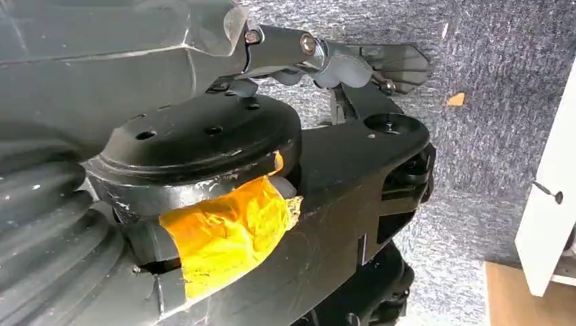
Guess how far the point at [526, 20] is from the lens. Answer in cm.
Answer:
49.1
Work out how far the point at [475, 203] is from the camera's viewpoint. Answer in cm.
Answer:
68.4
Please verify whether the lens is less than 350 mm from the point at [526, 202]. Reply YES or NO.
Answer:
NO
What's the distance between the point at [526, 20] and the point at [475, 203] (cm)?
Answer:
39.1
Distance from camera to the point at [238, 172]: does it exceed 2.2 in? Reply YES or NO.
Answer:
YES
